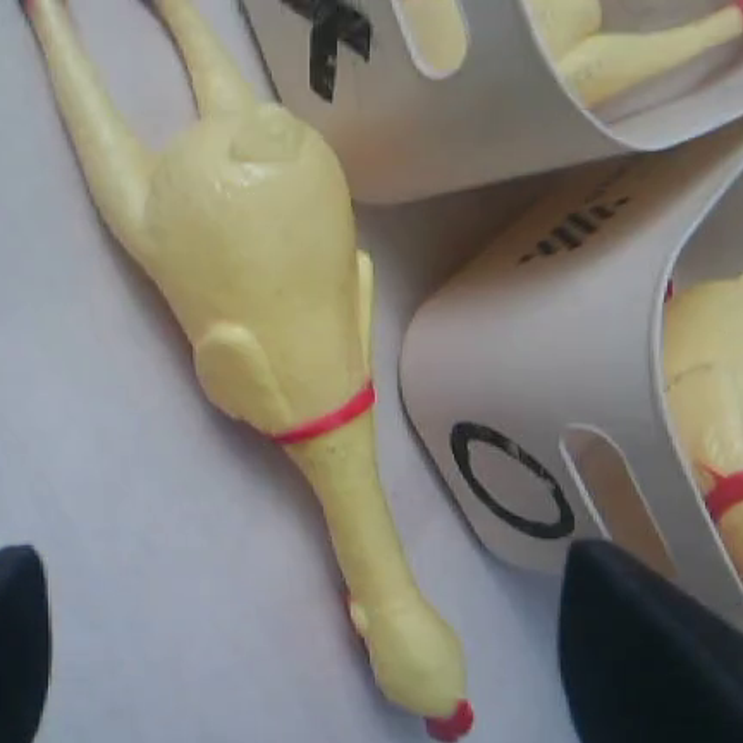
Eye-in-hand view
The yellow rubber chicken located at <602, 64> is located 319 mm from the end effector's fingertips.
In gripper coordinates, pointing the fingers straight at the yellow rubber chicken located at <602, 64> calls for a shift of 129 mm to the right and 70 mm up.
